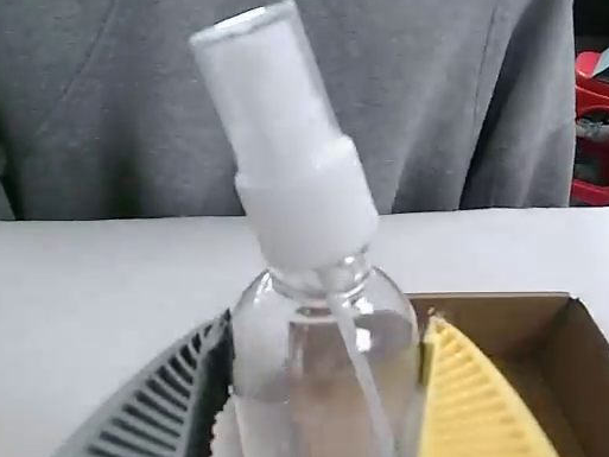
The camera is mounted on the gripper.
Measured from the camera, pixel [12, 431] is 10.6 inches away.
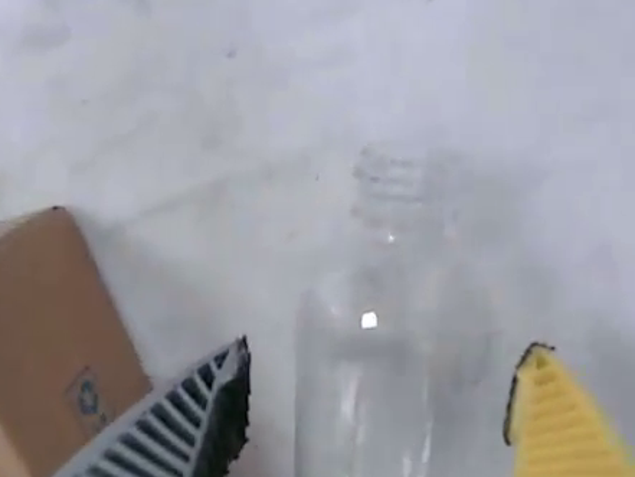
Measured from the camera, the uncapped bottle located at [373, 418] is 6.6 inches away.
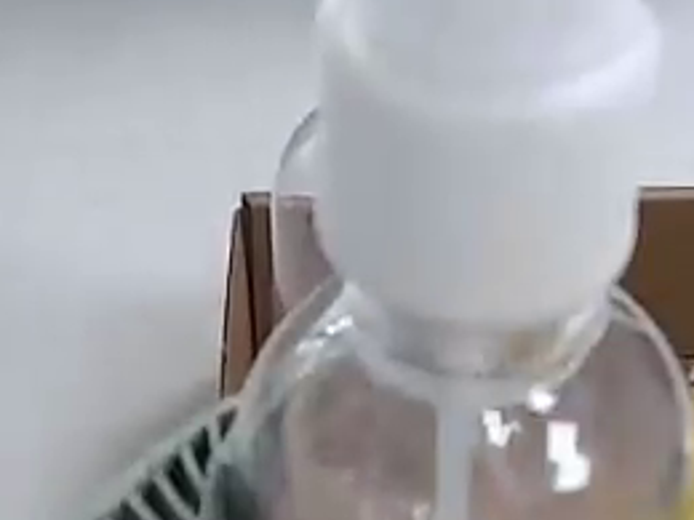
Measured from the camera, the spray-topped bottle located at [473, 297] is 3.7 inches away.
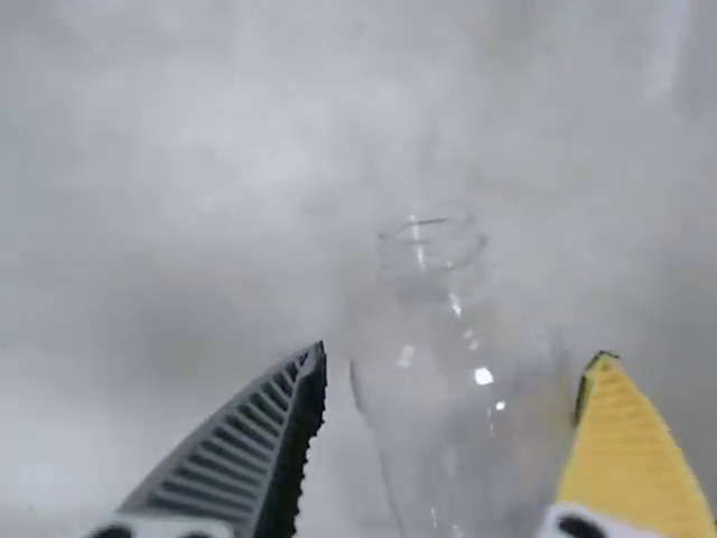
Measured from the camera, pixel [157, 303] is 5.0 inches away.
